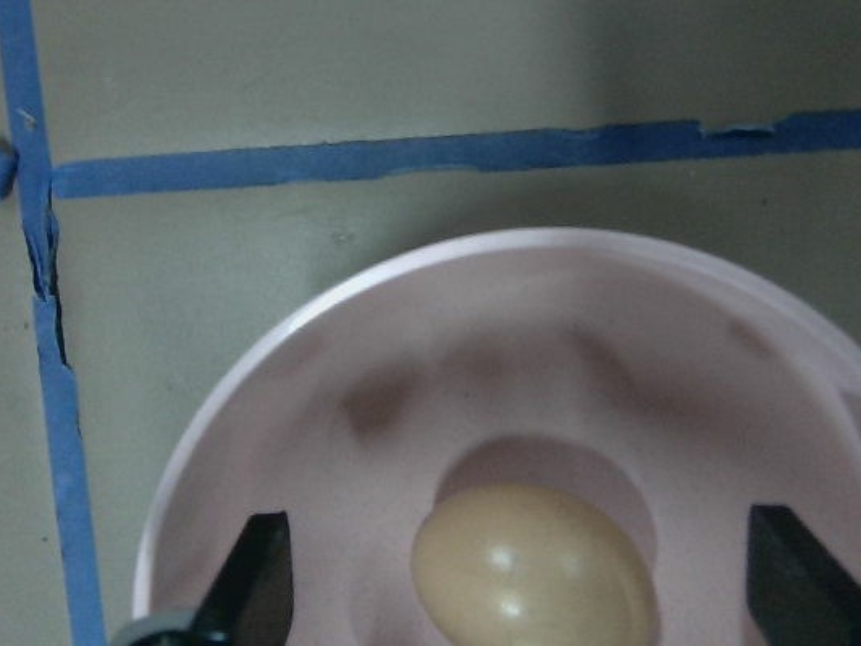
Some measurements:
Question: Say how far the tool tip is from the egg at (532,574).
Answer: 1.3 cm

